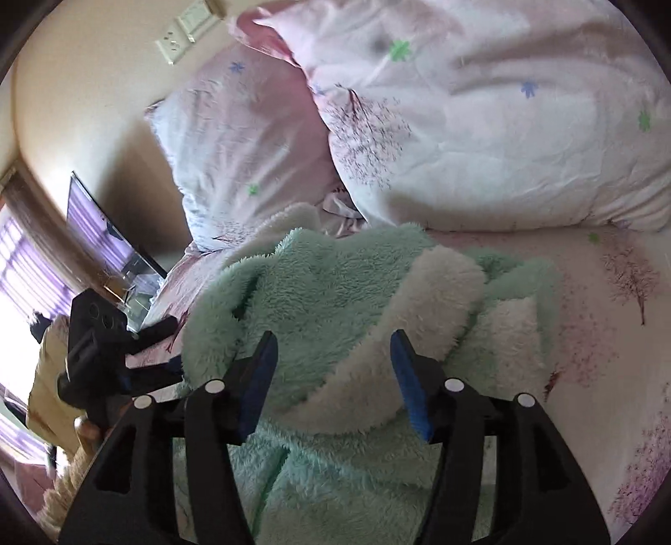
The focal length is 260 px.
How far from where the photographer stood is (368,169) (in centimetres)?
29.7

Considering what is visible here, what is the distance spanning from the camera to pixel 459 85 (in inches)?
6.55

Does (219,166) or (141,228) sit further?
(141,228)

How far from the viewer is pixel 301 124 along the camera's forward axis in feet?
1.068

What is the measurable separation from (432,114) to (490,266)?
0.161 meters

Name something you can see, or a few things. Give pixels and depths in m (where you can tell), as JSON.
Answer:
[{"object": "pillows", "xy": [461, 159], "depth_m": 0.220}, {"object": "robe", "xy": [319, 302]}, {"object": "bed", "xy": [608, 336]}]

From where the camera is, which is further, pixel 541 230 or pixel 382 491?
pixel 541 230

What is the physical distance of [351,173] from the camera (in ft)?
1.056

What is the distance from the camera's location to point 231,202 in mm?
414

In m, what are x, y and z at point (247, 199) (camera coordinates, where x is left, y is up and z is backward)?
(0.148, 0.134, -0.402)

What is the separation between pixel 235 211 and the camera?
423 mm

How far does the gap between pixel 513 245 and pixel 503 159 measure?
0.096m

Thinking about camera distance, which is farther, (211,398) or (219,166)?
(219,166)

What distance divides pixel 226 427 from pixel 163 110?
1.751ft

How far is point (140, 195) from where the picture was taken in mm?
686

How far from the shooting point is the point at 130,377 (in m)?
0.182

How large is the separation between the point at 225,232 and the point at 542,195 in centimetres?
51.4

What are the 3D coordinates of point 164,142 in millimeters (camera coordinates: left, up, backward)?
(334, 267, -369)
